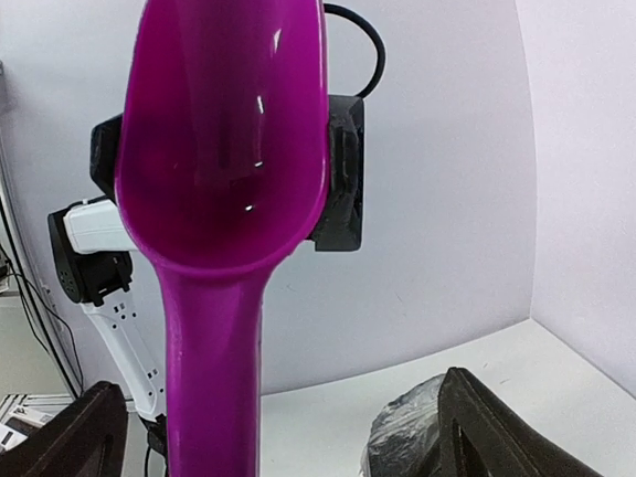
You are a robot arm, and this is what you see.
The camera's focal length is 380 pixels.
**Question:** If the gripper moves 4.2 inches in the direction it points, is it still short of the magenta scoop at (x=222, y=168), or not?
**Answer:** no

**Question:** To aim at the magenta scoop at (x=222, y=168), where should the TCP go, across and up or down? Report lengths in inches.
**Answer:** left: 0.6 inches, up: 2.0 inches

